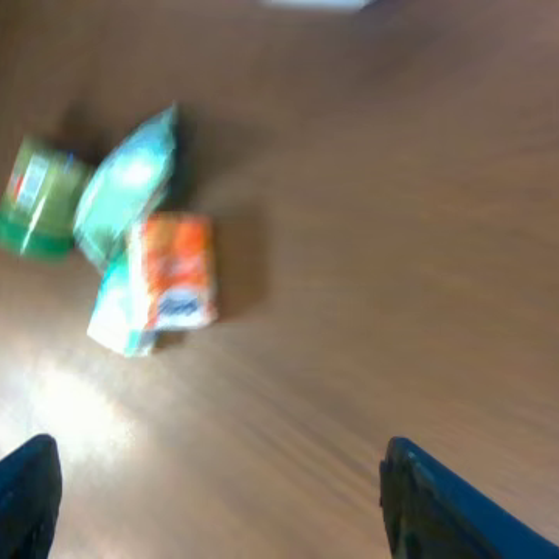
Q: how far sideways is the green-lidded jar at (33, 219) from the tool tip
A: Left: 154 mm
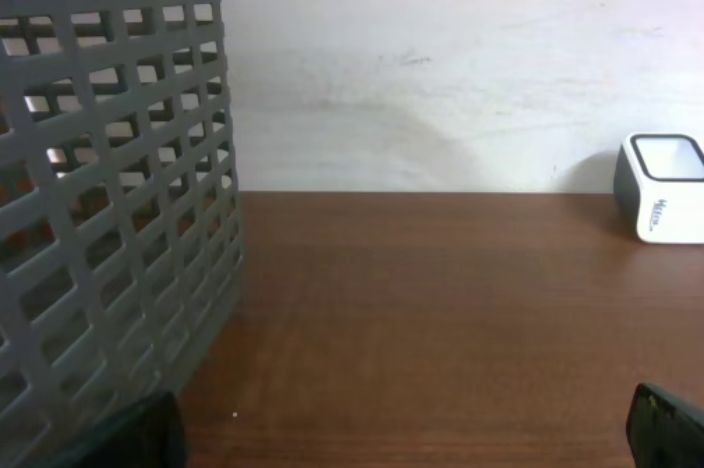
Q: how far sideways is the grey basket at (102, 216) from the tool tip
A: Left: 139 mm
